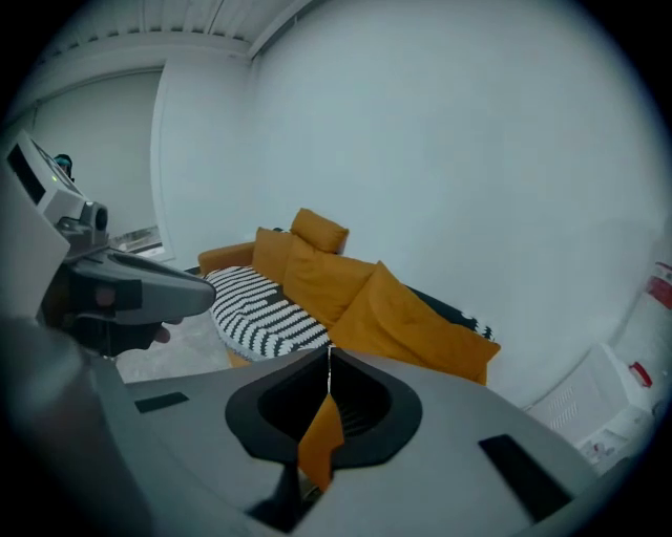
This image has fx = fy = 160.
pixel (439,337) camera depth: 410 mm
pixel (313,216) camera depth: 845 mm
pixel (236,263) camera depth: 1112 mm
pixel (203,253) camera depth: 944 mm
pixel (377,217) camera depth: 651 mm
pixel (363,212) camera depth: 690 mm
depth at pixel (222,334): 632 mm
